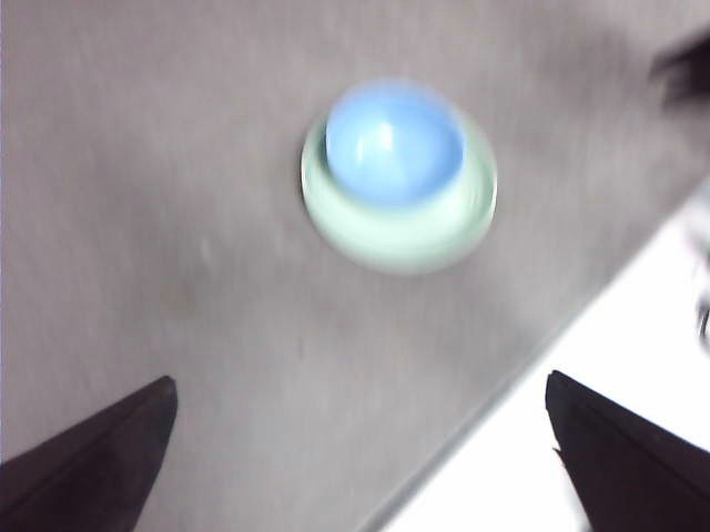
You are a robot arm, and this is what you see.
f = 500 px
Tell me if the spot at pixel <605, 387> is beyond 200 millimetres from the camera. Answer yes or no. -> yes
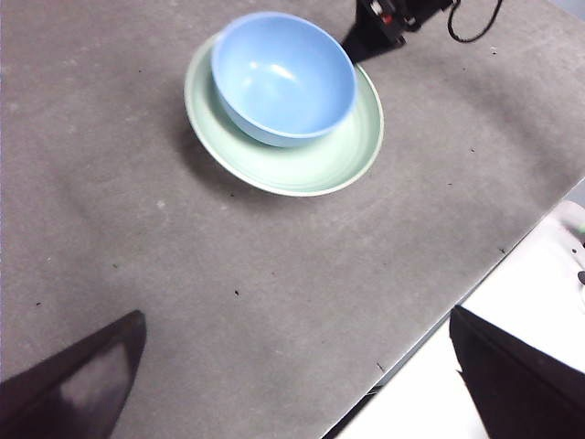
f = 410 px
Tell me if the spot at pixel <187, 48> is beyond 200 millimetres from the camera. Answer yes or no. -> yes
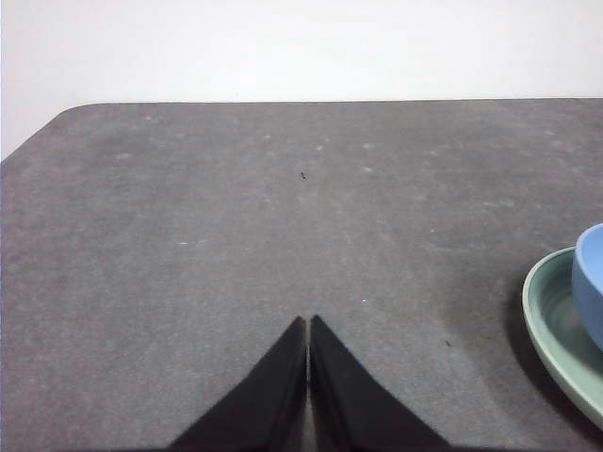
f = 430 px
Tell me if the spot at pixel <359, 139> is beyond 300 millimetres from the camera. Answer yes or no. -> yes
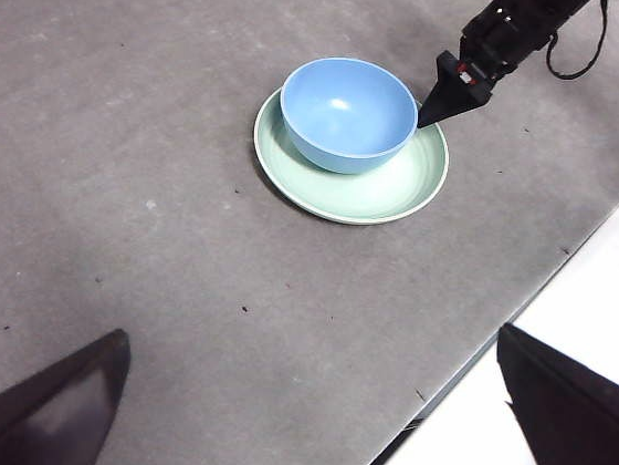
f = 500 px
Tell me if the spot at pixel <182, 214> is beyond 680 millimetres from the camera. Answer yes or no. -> no
